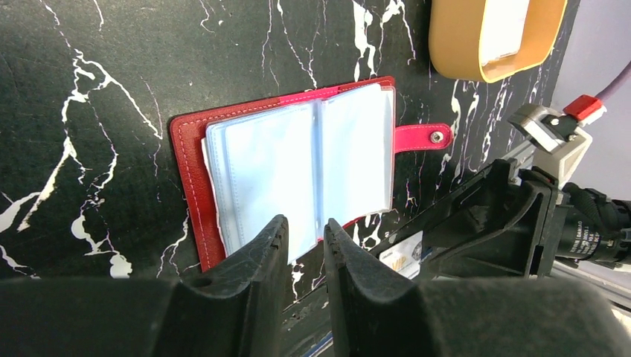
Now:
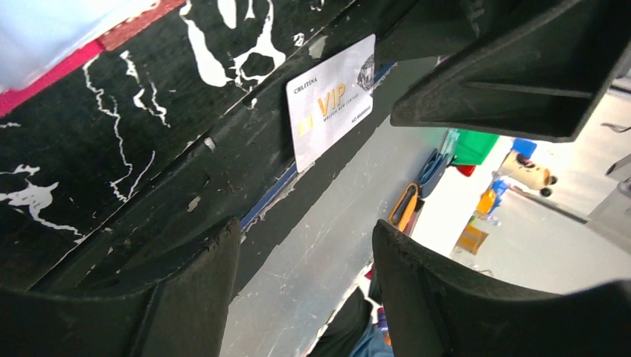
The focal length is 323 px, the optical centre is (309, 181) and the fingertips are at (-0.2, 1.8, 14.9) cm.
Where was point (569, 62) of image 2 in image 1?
[511, 257]
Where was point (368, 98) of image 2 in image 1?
[417, 265]
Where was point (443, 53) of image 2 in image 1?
[451, 245]
